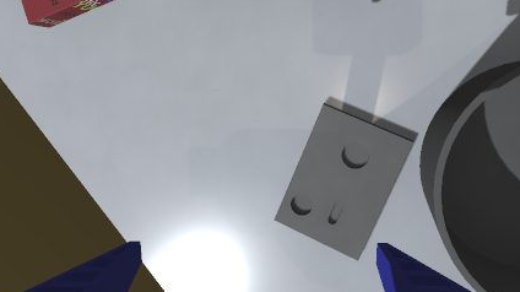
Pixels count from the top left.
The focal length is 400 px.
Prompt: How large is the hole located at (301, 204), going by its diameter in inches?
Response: 0.6 inches

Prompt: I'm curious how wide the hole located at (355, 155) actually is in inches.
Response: 0.8 inches

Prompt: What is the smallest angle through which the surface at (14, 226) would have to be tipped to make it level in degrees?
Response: 90°

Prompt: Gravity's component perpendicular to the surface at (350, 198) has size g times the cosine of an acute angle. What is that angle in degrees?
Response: 1°

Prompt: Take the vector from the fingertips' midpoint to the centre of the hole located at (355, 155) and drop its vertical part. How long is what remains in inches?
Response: 1.3 inches

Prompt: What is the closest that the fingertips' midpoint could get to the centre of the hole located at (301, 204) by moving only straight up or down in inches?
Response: 1.2 inches

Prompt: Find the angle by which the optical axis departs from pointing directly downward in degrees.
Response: 17°

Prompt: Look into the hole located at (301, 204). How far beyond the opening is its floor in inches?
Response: 0.2 inches

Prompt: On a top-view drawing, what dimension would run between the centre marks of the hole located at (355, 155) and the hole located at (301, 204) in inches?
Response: 2.2 inches

